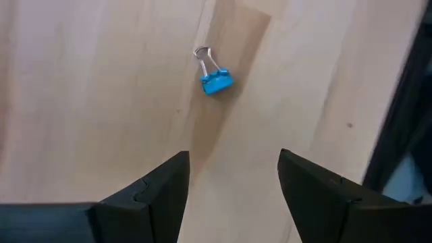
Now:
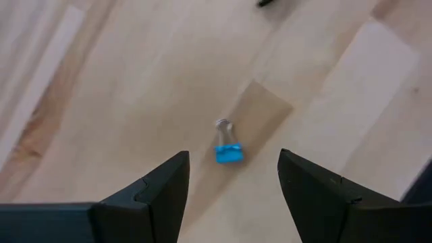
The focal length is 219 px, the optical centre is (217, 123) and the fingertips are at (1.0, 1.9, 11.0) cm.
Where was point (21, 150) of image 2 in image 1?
out of view
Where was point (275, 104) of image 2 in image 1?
[251, 17]
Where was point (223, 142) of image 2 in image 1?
[208, 71]
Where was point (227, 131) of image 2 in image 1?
[208, 58]
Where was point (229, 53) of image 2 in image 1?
out of view
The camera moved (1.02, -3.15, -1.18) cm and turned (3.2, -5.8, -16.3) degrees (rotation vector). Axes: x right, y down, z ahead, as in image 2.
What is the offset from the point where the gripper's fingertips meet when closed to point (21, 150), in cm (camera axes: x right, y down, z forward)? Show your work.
Match in image 1: out of view, so can't triangulate
Depth ≈ 12.3 cm
Right of the camera ≈ -11.2 cm
Down from the camera ≈ 1.6 cm
From the fingertips = (right, down, depth) − fingertips = (-11.2, 1.6, 12.3) − (1.0, 1.9, 11.0) = (-12.2, -0.3, 1.3) cm
If I closed now, would that point be between the fingertips? no
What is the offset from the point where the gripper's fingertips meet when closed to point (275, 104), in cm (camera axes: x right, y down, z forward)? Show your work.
Match in image 1: (251, 17)
Lens distortion: small
Without the rotation = (251, 17) rotated by (-3.2, 5.8, 16.3) degrees = (300, 46)
Shift in y = 46 − 104 = -58 px
Pixels from centre = 46 − 123 = -77 px
Depth = (focal length × move down − pixels from centre × move ahead) ÷ shift = (219 × (-3.15) − (-77) × (-1.18)) ÷ (-58) = (-689.85 − 90.86) ÷ (-58) = -780.71 ÷ (-58) = 13.5 cm
Right of the camera = (x − centre x) × depth ÷ focal length = (275 − 217) × 13.5 ÷ 219 = 3.6 cm
Down from the camera = (y − centre y) × depth ÷ focal length = (104 − 123) × 13.5 ÷ 219 = -1.2 cm
From the fingertips = (right, down, depth) − fingertips = (3.6, -1.2, 13.5) − (1.0, 1.9, 11.0) = (2.6, -3.1, 2.5) cm
If I closed now, would that point be between the fingertips? no
